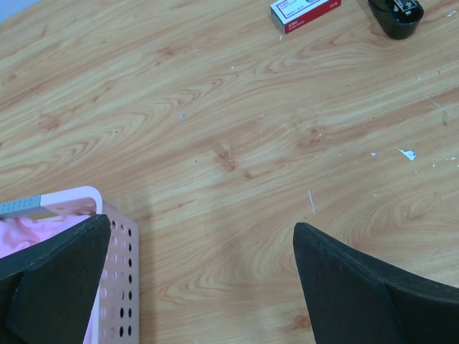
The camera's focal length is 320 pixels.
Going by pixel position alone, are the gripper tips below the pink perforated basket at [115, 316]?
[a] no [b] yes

a

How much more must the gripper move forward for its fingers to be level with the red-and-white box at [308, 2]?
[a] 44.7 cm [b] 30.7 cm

b

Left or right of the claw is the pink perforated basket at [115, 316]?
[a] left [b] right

a

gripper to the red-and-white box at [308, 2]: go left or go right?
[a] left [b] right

b

